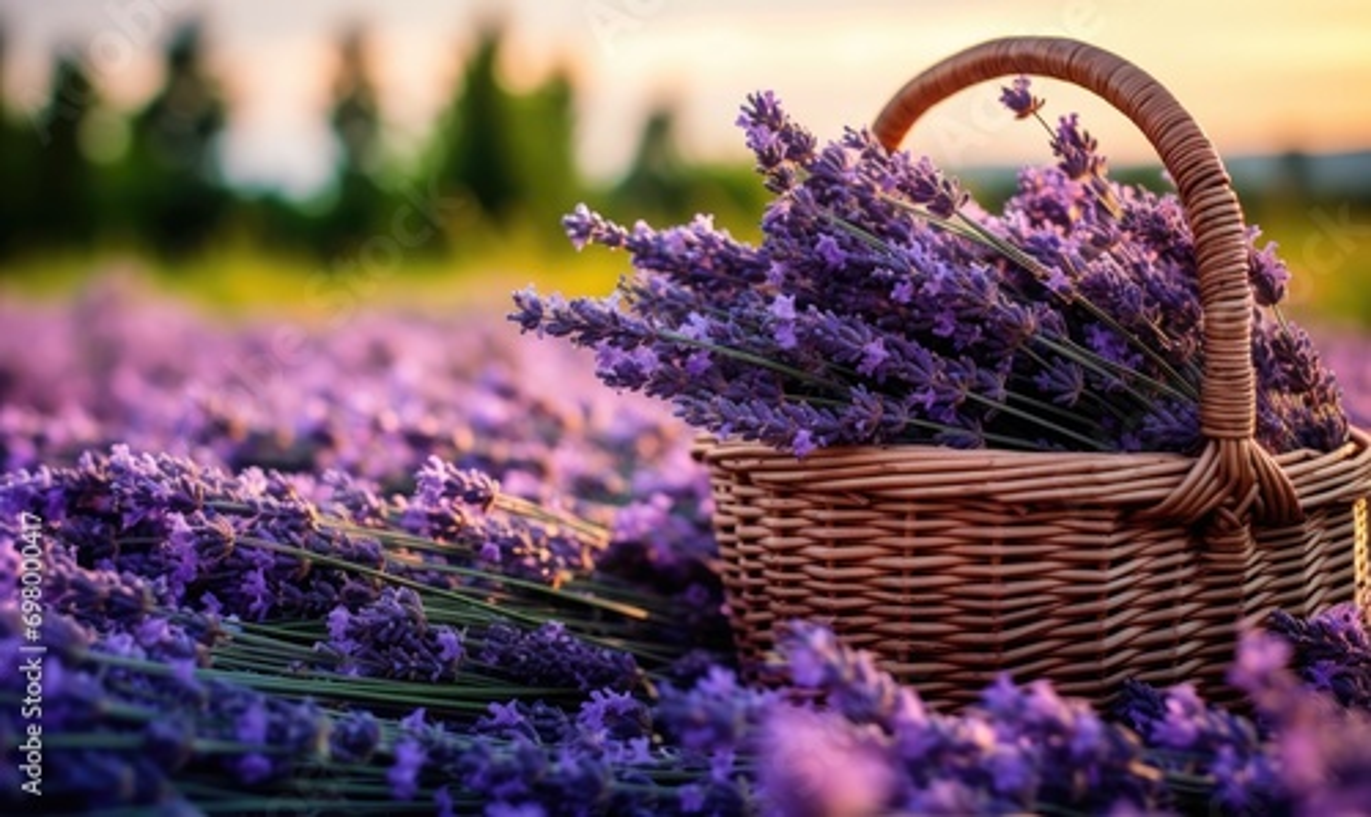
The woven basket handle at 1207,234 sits 96 cm from the camera.
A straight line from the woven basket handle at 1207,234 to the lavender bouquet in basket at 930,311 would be 13 cm long.
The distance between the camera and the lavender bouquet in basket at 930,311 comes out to 98 cm.
